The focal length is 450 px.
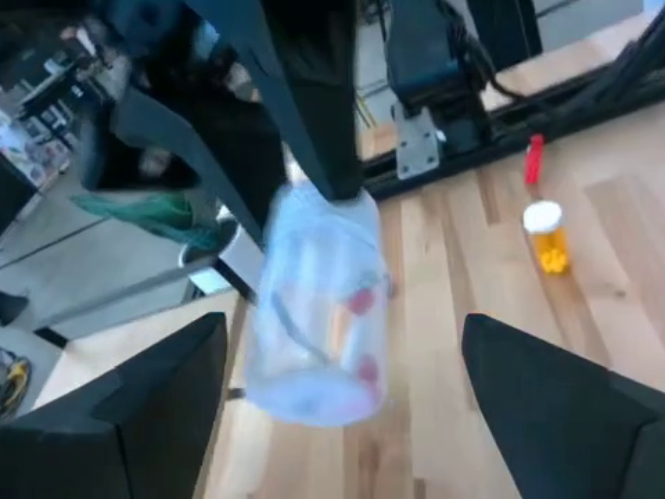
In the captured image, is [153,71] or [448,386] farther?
[448,386]

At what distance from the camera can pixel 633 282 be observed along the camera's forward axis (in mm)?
341

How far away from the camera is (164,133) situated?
0.514ft

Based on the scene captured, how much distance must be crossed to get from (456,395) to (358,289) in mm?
273

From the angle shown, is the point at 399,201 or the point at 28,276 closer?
the point at 399,201

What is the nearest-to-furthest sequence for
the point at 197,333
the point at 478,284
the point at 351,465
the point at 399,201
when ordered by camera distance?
the point at 197,333 < the point at 351,465 < the point at 478,284 < the point at 399,201

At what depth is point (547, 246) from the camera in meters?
0.359

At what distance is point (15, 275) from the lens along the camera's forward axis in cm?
368.4

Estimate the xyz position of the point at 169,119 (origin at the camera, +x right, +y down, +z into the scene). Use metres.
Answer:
(-0.057, -0.045, 0.154)

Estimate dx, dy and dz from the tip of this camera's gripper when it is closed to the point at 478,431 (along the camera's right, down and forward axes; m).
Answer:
(0.099, 0.108, 0.210)

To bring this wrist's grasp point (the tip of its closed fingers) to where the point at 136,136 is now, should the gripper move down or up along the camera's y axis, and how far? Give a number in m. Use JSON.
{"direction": "up", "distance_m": 0.062}

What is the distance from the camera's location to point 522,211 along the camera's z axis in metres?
0.436

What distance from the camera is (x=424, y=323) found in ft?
1.324

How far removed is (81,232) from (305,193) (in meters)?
4.071

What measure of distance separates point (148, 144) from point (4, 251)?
17.230ft

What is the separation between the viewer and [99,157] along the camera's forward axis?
0.176 metres

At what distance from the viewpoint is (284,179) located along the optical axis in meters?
0.167

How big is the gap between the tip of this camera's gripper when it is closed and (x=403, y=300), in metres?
0.331

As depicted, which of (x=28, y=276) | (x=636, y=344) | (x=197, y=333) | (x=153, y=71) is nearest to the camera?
(x=197, y=333)

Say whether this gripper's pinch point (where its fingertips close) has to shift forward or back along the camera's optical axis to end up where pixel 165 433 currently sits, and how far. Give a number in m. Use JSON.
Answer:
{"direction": "back", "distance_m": 0.040}

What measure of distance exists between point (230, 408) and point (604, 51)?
571 millimetres

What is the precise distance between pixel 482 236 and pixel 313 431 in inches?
9.41

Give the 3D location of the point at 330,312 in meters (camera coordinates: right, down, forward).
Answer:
(-0.001, 0.014, 0.102)

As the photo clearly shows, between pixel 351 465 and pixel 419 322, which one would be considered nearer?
pixel 351 465

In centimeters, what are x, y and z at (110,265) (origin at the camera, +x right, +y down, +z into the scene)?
(-148.9, 10.7, 290.5)

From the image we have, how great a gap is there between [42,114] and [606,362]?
4.926m

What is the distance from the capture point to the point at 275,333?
0.100 metres
